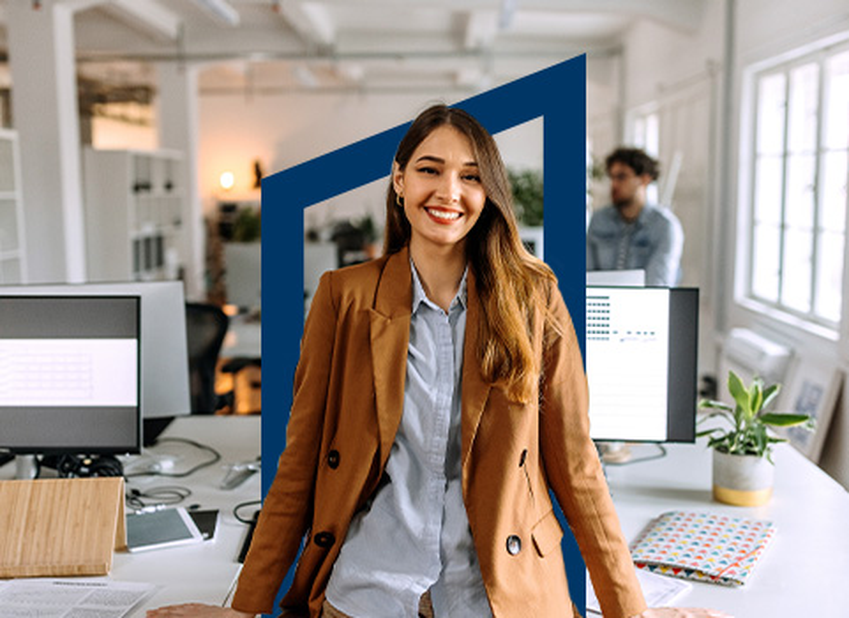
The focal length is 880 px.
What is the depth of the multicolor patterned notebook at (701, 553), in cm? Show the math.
Edges: (638, 536), (762, 555)
Real span ≈ 26.8 cm
Span in the image = √((762 - 638)² + (555 - 536)²) = 125 px
Distance = focal length · real span / span in the image = 880 · 26.8 / 125 = 188.7 cm
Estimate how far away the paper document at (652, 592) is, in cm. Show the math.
Edges: (585, 597), (691, 584)
Real span ≈ 20.9 cm
Span in the image = √((691 - 585)² + (597 - 584)²) = 107 px
Distance = focal length · real span / span in the image = 880 · 20.9 / 107 = 171.9 cm
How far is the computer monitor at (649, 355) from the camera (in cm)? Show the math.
Edges: (642, 286), (642, 443)
Real span ≈ 39.5 cm
Span in the image = 443 - 286 = 157 px
Distance = focal length · real span / span in the image = 880 · 39.5 / 157 = 221.4 cm
